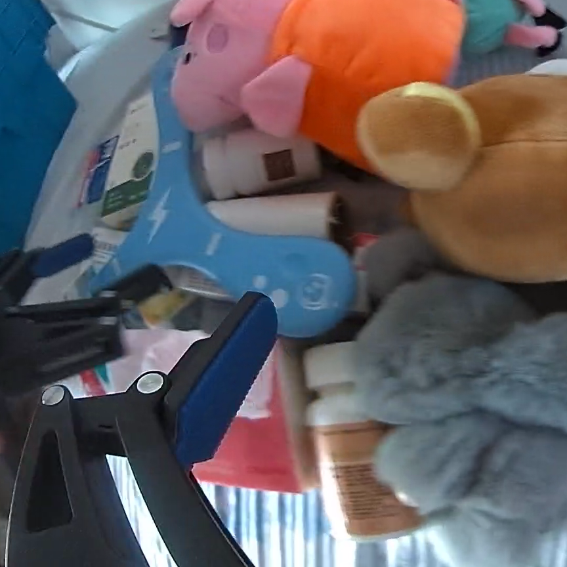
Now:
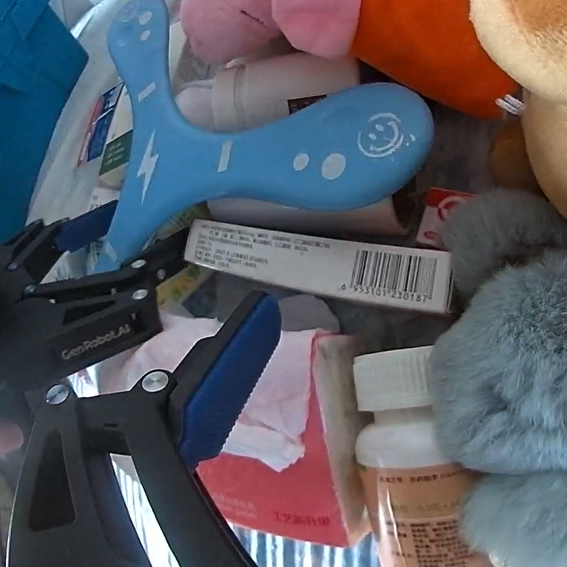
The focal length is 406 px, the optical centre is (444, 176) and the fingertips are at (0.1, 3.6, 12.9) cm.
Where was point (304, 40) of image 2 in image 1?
[265, 123]
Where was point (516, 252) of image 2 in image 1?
[416, 272]
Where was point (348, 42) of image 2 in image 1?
[296, 126]
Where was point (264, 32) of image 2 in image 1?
[236, 111]
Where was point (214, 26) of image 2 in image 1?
[199, 106]
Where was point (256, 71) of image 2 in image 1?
[234, 140]
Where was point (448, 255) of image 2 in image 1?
[366, 274]
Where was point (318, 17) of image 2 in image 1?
[274, 108]
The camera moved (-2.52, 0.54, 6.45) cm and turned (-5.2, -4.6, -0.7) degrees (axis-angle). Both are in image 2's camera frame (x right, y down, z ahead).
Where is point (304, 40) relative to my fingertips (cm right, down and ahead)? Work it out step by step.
Match in image 1: (265, 123)
Lens distortion: too large to triangulate
Depth ≈ 14.5 cm
Right of the camera ≈ -5.5 cm
Down from the camera ≈ -5.3 cm
Offset = (right, down, depth) − fingertips = (-5.5, -5.3, 14.5) − (0.1, 3.6, 12.9) = (-5.6, -8.9, 1.6) cm
If I closed now, would that point be between the fingertips? no
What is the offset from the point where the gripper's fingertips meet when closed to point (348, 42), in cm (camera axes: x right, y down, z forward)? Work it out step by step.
Match in image 1: (296, 126)
Lens distortion: too large to triangulate
Depth ≈ 14.7 cm
Right of the camera ≈ -3.7 cm
Down from the camera ≈ -5.2 cm
Offset = (right, down, depth) − fingertips = (-3.7, -5.2, 14.7) − (0.1, 3.6, 12.9) = (-3.8, -8.8, 1.8) cm
If I closed now, would that point be between the fingertips? no
